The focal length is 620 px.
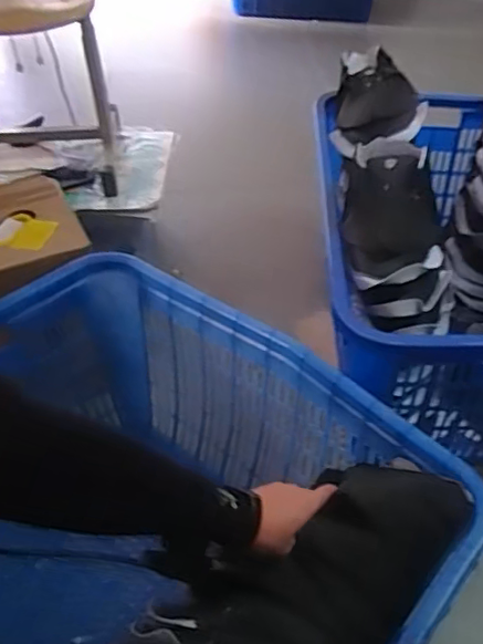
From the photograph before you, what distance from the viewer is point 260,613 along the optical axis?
0.708 m

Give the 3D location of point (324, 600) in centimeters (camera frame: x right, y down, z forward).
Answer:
(9.8, 32.3, 69.7)

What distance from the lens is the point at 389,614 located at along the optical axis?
664 mm

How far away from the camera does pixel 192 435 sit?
3.854ft

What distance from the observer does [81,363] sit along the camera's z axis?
112.3 centimetres

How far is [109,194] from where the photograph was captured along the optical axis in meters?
1.434

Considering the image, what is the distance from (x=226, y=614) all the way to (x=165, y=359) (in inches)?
19.95

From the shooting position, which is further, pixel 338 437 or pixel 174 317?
pixel 174 317

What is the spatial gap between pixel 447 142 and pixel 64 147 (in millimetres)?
932

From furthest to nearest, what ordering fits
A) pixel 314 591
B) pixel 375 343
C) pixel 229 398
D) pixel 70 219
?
pixel 70 219
pixel 229 398
pixel 375 343
pixel 314 591

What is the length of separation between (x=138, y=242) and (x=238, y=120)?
3.523 feet

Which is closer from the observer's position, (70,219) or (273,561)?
(273,561)

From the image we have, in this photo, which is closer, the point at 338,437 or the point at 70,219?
the point at 338,437

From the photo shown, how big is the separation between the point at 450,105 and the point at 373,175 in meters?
0.567

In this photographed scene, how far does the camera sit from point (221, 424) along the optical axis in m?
1.106

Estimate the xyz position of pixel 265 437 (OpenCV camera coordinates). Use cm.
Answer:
(4.5, 19.5, 103.2)

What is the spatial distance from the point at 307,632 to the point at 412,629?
0.450 feet

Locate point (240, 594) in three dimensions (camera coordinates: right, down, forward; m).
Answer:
(0.002, 0.321, 0.725)

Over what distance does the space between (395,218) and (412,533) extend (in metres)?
0.479

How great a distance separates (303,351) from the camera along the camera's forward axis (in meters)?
0.878

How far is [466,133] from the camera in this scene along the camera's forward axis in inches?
57.94

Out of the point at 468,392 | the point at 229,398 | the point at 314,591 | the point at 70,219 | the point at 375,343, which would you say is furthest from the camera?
the point at 70,219

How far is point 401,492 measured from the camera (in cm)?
72.5
